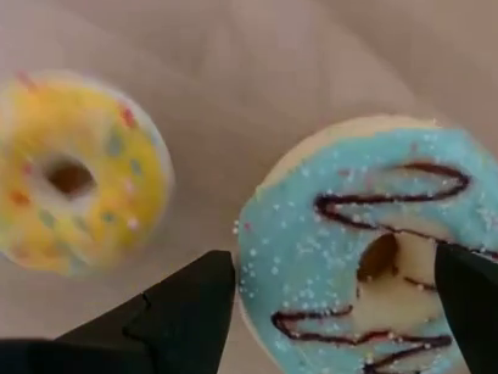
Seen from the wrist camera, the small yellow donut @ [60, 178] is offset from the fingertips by 7.1 centimetres to the left.
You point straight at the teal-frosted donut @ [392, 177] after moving 1.2 centimetres to the right and 2.6 centimetres up.
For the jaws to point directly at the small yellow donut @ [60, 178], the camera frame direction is up.
